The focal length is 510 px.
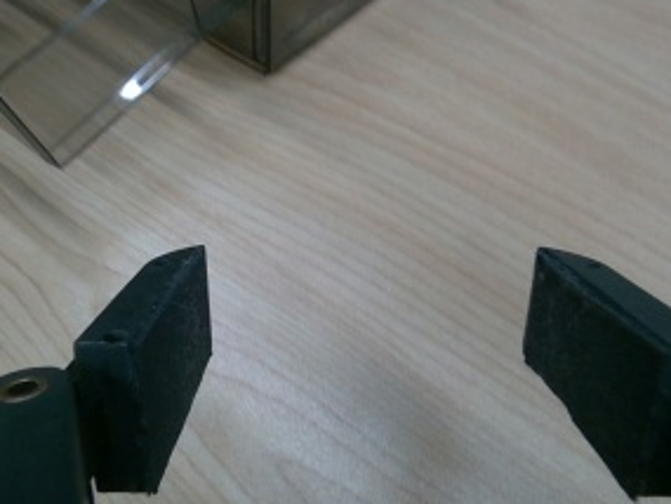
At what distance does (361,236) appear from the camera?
165 millimetres

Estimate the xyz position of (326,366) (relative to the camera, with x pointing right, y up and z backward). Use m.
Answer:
(-0.003, -0.032, -0.142)

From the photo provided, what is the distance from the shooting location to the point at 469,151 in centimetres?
19.0

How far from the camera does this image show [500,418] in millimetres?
139

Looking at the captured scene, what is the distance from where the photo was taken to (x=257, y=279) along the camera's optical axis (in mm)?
154

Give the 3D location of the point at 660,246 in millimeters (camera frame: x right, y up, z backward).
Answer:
(110, 2, -175)

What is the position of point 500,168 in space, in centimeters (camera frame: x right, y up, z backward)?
(6.0, 3.0, -18.7)

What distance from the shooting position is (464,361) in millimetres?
146

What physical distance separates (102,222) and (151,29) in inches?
2.37

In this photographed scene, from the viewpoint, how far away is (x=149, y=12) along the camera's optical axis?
0.465 feet

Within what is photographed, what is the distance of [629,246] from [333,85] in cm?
12.2

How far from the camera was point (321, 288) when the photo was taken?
154 millimetres

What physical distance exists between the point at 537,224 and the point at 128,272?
0.133 m

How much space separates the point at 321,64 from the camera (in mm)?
208

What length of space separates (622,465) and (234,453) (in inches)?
3.43

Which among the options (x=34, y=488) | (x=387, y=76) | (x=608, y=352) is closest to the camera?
(x=34, y=488)

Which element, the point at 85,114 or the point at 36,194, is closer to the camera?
the point at 85,114

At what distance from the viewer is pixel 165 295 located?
0.256 feet

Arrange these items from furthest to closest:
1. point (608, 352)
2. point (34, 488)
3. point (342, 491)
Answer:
point (342, 491)
point (608, 352)
point (34, 488)

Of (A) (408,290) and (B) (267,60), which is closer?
(A) (408,290)

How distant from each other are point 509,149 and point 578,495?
0.118 m

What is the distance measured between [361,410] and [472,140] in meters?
0.111

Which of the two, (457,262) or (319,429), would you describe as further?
(457,262)
